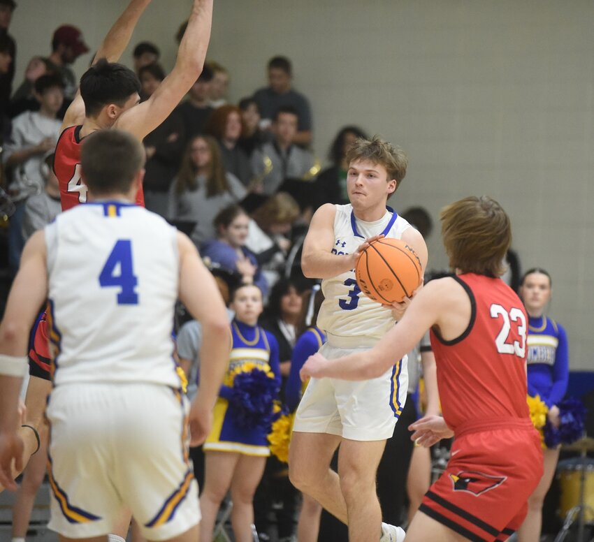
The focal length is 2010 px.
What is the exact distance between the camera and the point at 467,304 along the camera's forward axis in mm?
8193

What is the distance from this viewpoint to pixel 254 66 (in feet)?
79.8

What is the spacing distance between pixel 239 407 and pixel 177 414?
23.3 feet

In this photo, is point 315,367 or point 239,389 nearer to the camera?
point 315,367

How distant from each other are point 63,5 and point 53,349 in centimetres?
1634

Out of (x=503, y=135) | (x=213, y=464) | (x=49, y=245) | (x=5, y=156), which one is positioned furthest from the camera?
(x=503, y=135)

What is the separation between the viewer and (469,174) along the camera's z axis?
2315 cm

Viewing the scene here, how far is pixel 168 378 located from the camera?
730cm

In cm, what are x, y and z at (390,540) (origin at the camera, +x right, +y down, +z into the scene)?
(49, 143, 1062)

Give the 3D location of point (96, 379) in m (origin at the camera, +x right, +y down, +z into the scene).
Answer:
(-0.71, 0.38, 7.08)

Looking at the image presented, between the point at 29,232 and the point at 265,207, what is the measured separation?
3.48 m

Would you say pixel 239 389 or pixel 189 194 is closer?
pixel 239 389

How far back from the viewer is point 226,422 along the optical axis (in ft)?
47.1

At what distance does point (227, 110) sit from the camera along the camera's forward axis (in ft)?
68.5

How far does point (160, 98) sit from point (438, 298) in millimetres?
2225

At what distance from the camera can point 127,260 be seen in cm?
722

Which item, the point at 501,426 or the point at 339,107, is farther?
the point at 339,107

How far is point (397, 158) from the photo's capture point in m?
10.8

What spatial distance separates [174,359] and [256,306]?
660cm

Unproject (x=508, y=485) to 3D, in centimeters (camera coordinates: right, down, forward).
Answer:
(85, 86, 803)

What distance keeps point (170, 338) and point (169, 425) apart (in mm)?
527

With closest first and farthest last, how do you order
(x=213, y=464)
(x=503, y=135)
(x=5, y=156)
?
(x=213, y=464), (x=5, y=156), (x=503, y=135)

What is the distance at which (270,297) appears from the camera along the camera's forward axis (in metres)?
17.6
